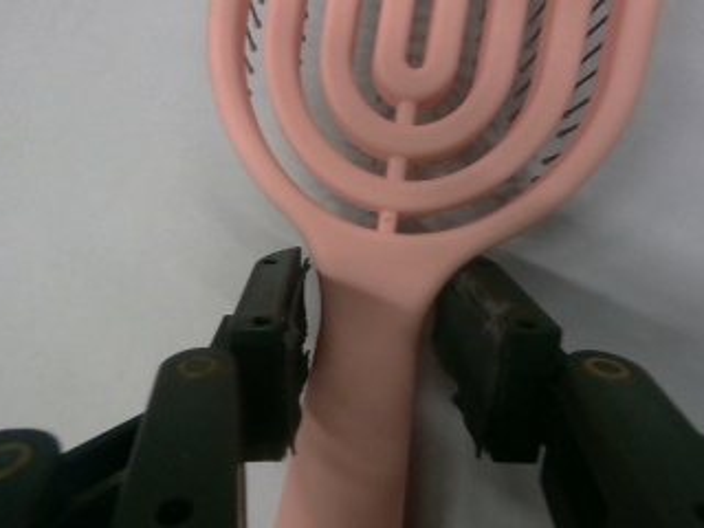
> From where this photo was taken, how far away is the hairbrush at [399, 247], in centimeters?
8 cm
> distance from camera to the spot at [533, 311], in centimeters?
7 cm
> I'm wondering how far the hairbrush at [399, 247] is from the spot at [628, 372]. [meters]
0.04 m
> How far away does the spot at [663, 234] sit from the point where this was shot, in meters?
0.10 m
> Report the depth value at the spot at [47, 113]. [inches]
5 in
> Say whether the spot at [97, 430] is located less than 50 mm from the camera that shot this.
nope
